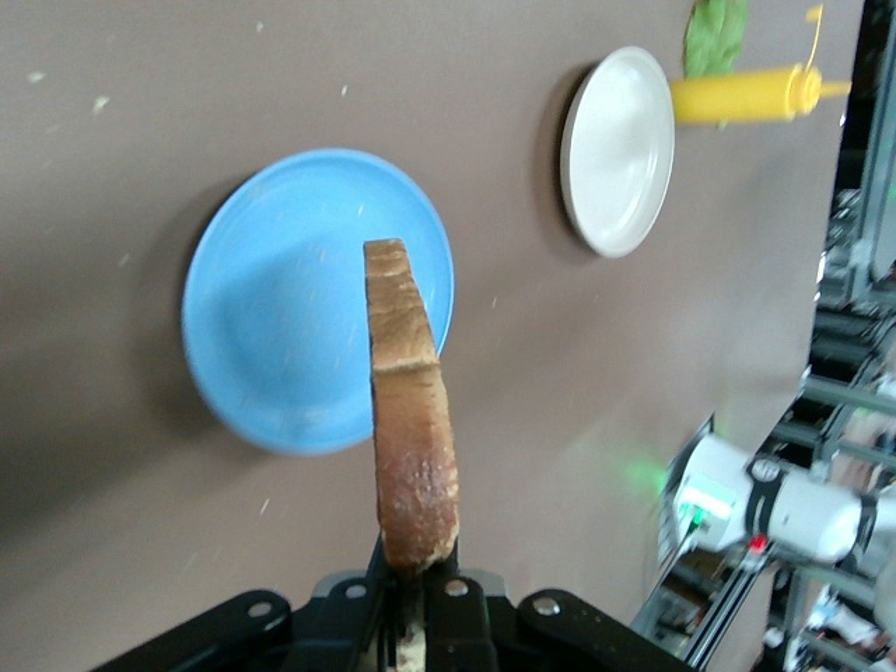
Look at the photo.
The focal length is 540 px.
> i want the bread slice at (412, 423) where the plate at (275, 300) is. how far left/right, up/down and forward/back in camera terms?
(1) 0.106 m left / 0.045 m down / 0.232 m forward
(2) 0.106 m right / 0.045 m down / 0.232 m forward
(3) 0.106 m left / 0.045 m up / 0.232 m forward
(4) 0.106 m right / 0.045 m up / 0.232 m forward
(3) 0.106 m left / 0.045 m up / 0.232 m forward
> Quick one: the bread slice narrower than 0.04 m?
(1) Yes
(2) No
(1) Yes
